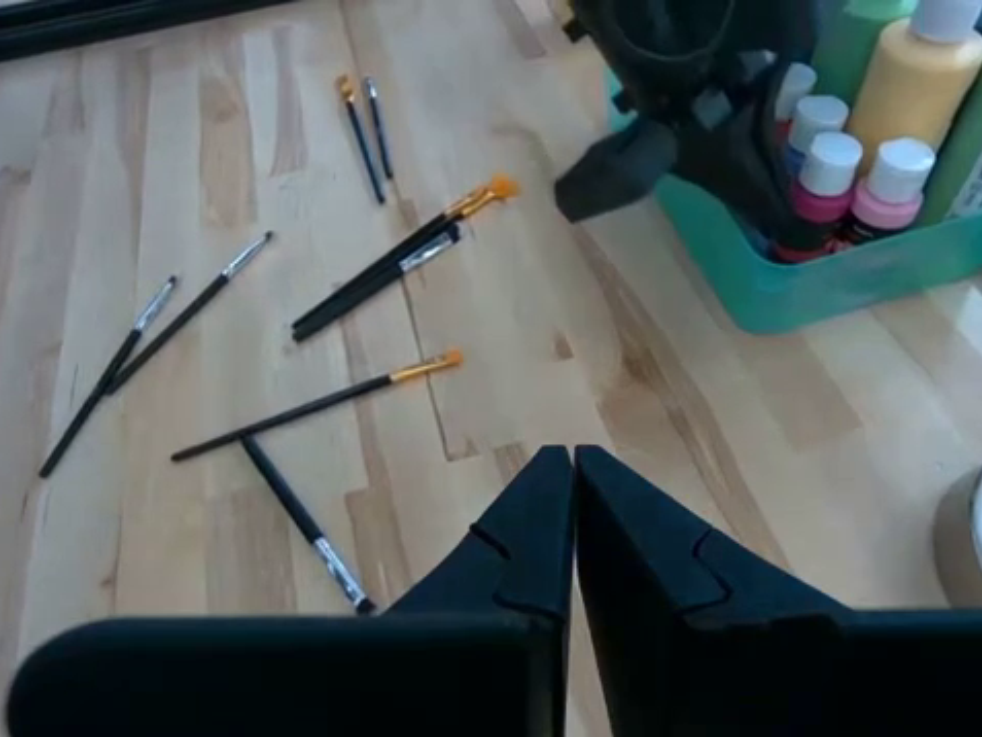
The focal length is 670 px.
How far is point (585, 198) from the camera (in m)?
0.29
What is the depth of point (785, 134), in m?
0.38
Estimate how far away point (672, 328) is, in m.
0.40
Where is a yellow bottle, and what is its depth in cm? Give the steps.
Location: (929, 54)
Endpoints: (872, 61), (958, 104)
Span in pixels = sqrt((958 - 872)**2 + (104 - 61)**2) = 96 px
Real span ~ 4.7 cm
Depth = focal length * real span / span in pixels = 670 * 4.7 / 96 = 32.8 cm
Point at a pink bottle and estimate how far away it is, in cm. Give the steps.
Location: (888, 194)
Endpoints: (872, 240), (910, 138)
Span in pixels = sqrt((910 - 872)**2 + (240 - 138)**2) = 109 px
Real span ~ 5.3 cm
Depth = focal length * real span / span in pixels = 670 * 5.3 / 109 = 32.6 cm
